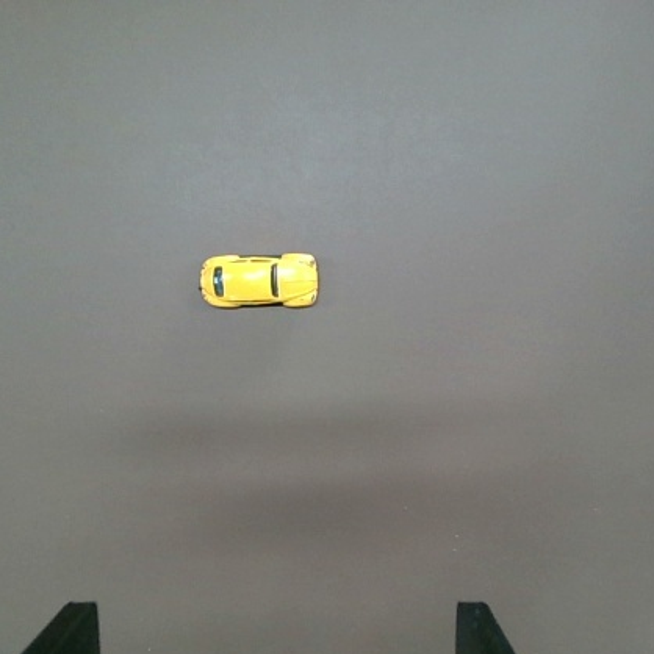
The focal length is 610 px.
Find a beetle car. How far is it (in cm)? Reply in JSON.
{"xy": [235, 280], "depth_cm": 53.2}
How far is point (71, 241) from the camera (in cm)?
55.7
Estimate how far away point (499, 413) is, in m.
0.586
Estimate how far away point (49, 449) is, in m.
0.595
